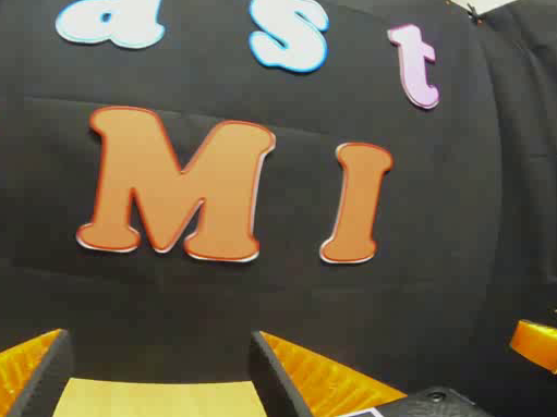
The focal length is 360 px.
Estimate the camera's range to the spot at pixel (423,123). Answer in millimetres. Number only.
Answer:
980
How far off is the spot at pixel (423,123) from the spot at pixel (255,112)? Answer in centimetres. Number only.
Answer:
54.4
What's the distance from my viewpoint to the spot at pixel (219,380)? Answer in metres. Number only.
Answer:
0.831
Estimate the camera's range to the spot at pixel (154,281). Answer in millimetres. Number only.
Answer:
731
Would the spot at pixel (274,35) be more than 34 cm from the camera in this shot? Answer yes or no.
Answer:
yes
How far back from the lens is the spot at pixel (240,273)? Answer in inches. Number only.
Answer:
31.6
